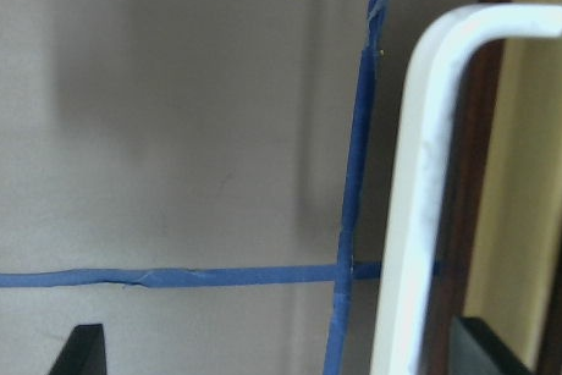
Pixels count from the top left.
What is the full left/right, up/down, forward/back move of the jaws toward the white handle seen at 423,202?
1) left by 3.5 centimeters, up by 4.2 centimeters and back by 1.7 centimeters
2) left by 3.5 centimeters, down by 4.2 centimeters and back by 1.7 centimeters
3) right by 3.5 centimeters, down by 4.2 centimeters and back by 1.7 centimeters
4) right by 3.5 centimeters, up by 4.2 centimeters and back by 1.7 centimeters
-> 4) right by 3.5 centimeters, up by 4.2 centimeters and back by 1.7 centimeters
